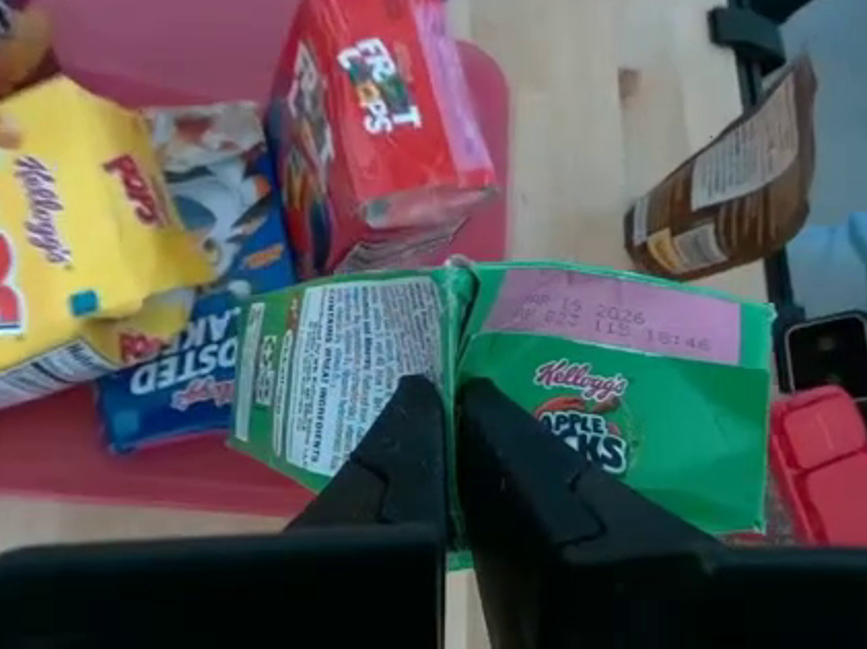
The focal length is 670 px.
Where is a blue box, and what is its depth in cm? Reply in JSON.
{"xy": [165, 398], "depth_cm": 22.0}
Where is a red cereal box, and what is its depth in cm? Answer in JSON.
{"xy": [386, 165], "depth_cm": 17.8}
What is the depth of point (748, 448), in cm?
11.5
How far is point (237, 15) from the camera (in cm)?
26.7
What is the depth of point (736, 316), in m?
0.118
